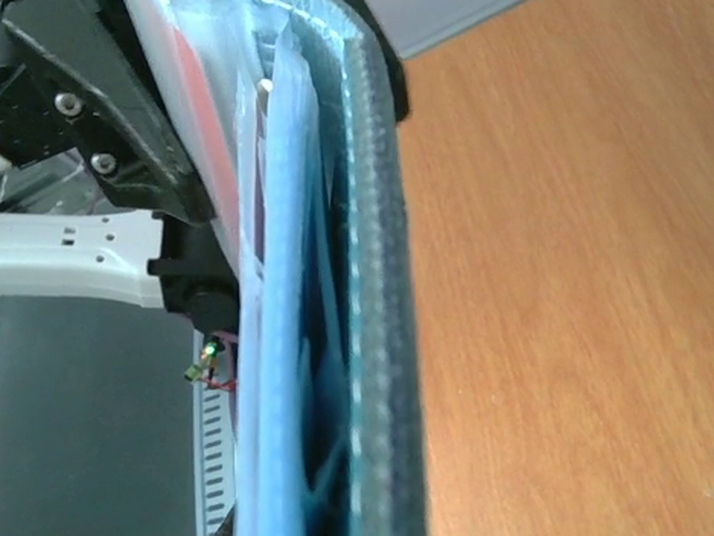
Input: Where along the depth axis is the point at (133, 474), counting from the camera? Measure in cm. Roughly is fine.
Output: It's 54 centimetres away.
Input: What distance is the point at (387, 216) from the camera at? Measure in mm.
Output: It's about 67 millimetres away.
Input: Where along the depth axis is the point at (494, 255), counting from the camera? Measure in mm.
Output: I'd say 490 millimetres.
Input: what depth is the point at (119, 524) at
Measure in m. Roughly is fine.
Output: Roughly 0.52 metres.
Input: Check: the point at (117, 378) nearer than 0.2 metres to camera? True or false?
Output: false
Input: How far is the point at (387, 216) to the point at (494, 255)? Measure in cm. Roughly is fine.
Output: Just about 44 centimetres.
